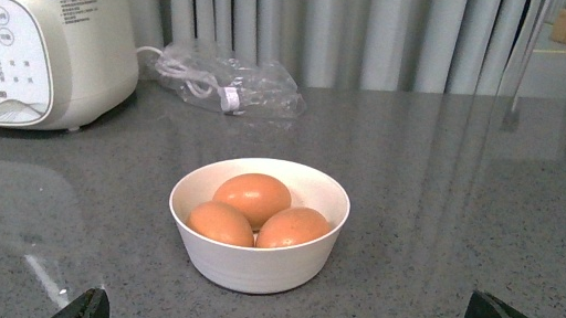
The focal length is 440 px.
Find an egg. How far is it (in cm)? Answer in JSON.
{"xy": [293, 226], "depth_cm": 26.5}
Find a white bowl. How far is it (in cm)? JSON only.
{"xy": [251, 271], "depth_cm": 25.5}
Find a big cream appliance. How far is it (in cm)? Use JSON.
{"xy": [18, 18], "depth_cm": 40.9}
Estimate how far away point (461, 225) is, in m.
0.350
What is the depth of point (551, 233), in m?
0.342
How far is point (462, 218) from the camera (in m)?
0.360
